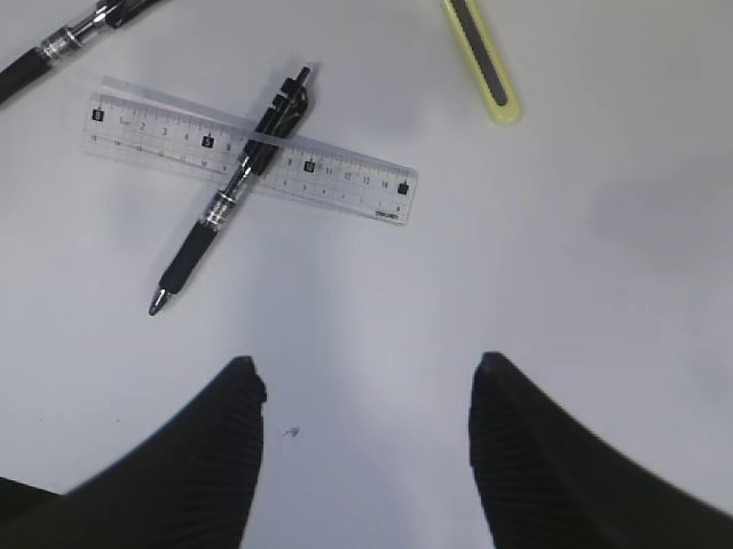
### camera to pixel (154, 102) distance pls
About 11.1 inches

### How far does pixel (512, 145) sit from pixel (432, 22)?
About 2.9 inches

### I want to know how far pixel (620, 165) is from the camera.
About 11.6 inches

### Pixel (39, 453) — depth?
About 12.0 inches

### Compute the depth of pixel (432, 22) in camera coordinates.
About 11.1 inches

